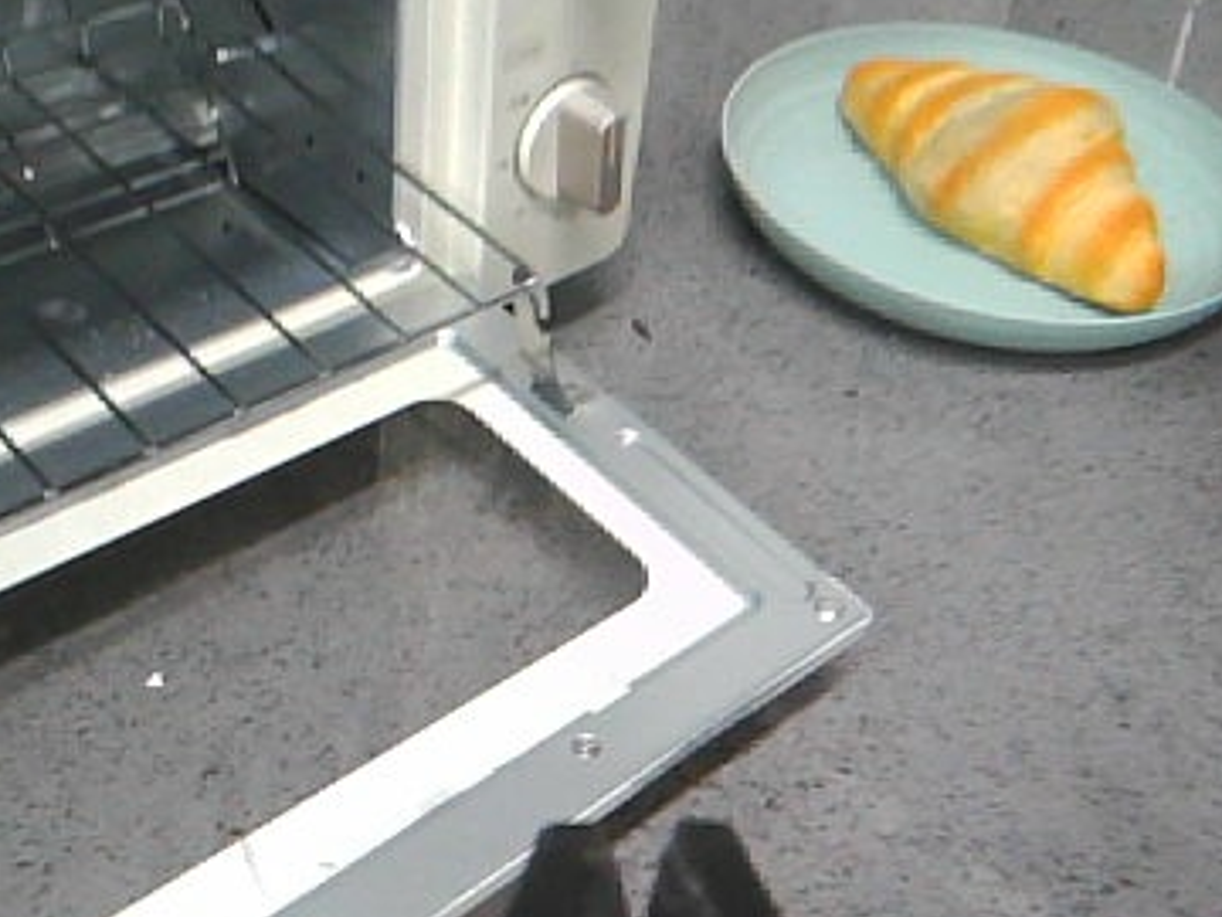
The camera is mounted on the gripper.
Q1. Which way along the image's horizontal axis does the pale blue-green plate at (819,195) need to go to meet the bread? Reply with left or right.
A1. Right

Q2. Quick check: is the bread less than 5 cm wide? True or false?
A2. False

